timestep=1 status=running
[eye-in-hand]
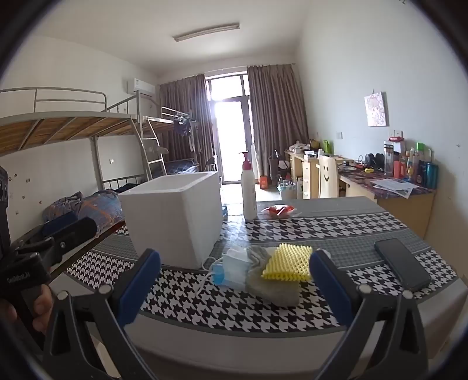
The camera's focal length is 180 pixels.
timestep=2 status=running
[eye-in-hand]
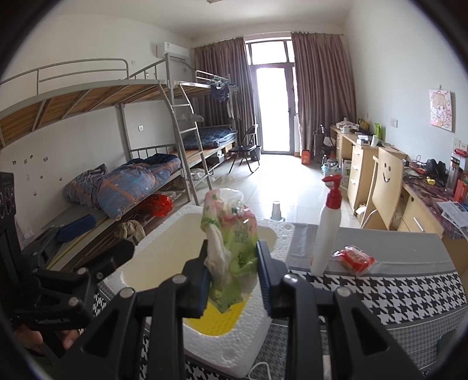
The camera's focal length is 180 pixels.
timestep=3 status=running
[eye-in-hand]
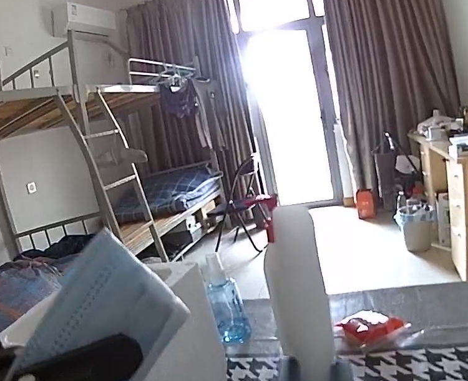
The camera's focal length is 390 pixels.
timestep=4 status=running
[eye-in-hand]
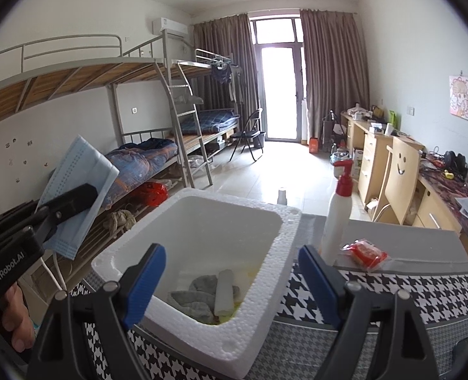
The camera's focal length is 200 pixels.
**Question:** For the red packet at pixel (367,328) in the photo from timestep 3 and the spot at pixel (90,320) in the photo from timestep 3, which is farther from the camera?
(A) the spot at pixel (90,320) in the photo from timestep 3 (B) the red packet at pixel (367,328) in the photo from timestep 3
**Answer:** B

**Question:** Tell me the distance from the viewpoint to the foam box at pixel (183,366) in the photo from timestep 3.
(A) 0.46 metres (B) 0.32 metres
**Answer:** B

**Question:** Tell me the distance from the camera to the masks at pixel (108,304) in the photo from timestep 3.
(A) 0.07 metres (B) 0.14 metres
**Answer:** B

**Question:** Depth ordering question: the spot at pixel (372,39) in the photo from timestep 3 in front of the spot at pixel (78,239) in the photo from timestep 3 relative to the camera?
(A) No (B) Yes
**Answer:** A

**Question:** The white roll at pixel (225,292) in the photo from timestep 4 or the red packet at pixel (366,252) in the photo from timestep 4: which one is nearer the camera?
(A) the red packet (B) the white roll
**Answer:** B

